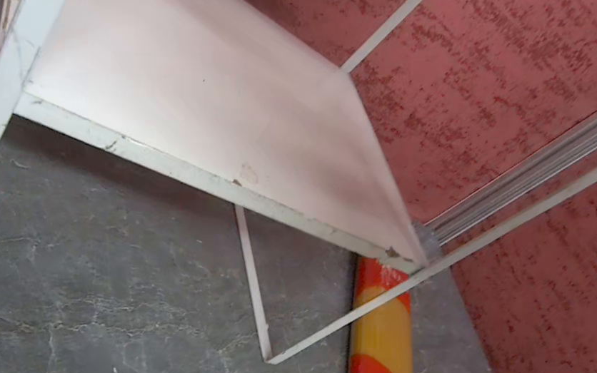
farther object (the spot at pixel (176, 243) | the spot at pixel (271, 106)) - the spot at pixel (176, 243)
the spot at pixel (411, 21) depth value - 24.9 inches
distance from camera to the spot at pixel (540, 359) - 30.7 inches
